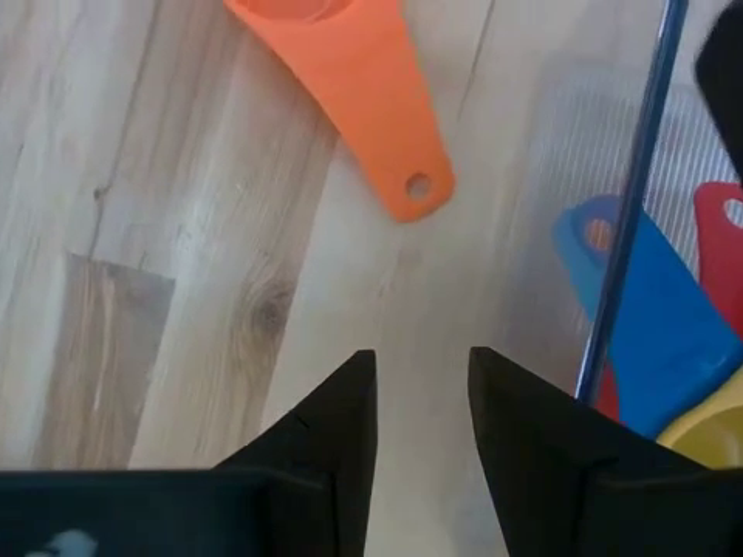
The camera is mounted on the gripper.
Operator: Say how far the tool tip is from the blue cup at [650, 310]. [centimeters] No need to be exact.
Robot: 8cm
